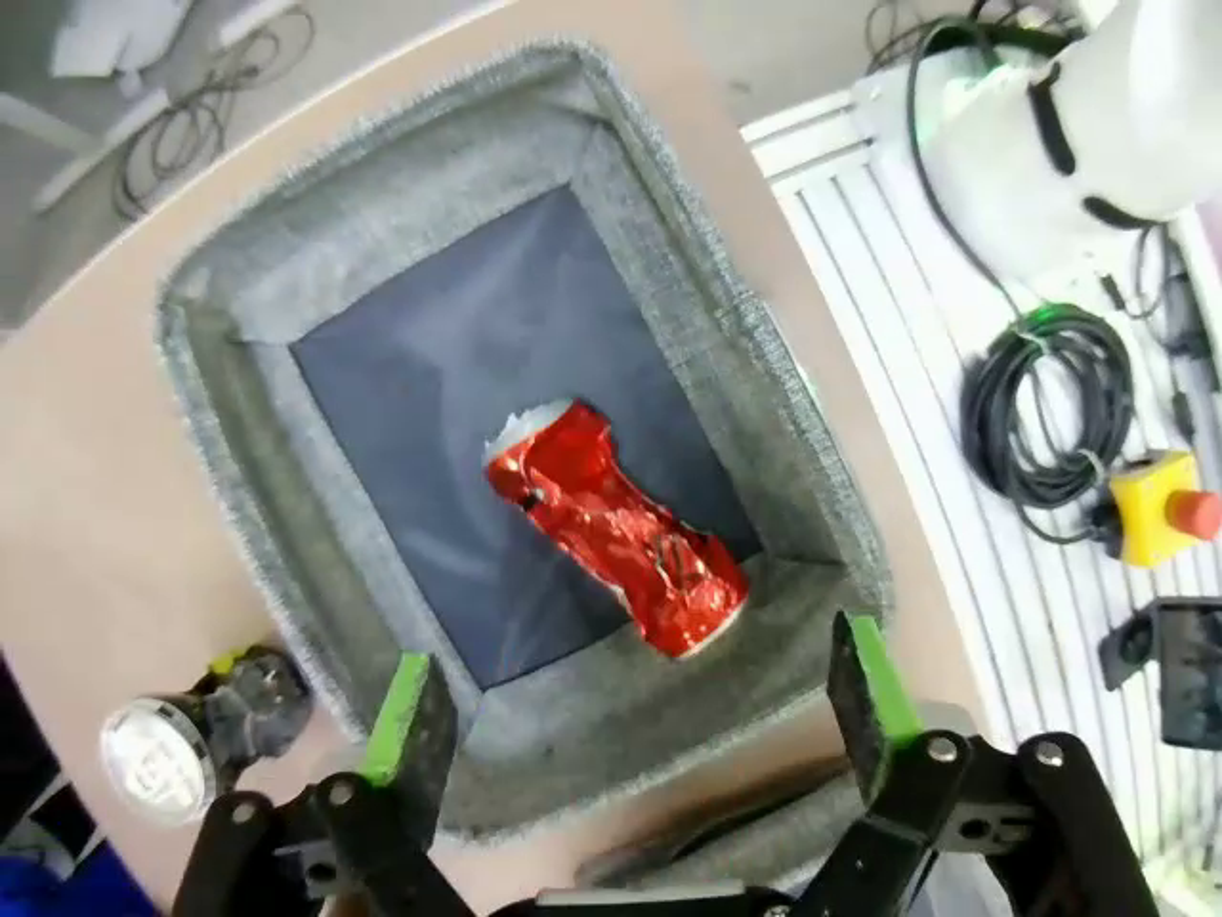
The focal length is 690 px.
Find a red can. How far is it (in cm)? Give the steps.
Location: (548, 463)
Edge pixels: (511, 416), (725, 629)
Span in pixels = √((725 - 511)² + (629 - 416)²) = 302 px
Real span ≈ 12.9 cm
Depth = focal length × real span / span in pixels = 690 × 12.9 / 302 = 29.5 cm
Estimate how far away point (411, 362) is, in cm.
32.3
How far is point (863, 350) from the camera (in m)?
0.460
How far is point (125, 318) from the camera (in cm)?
33.0
